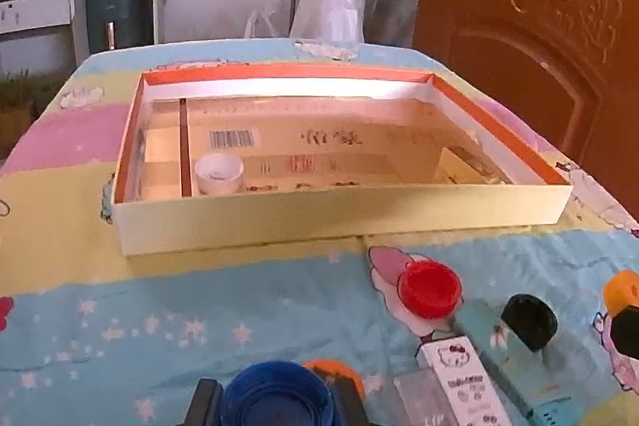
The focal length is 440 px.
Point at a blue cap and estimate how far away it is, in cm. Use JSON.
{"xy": [276, 409], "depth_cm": 11.4}
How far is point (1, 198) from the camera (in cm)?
25.8
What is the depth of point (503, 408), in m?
0.158
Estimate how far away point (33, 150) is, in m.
0.313
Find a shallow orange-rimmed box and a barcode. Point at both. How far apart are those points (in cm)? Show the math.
Shallow orange-rimmed box: at (188, 221), depth ~ 22.0 cm
Barcode: at (220, 137), depth ~ 31.5 cm
Offset in the image plane ~ 7.6 cm
Depth offset = 31.5 - 22.0 = 9.5 cm
Distance = sqrt(offset in the image plane**2 + depth offset**2) = sqrt(7.6**2 + 9.5**2) = 12.2 cm
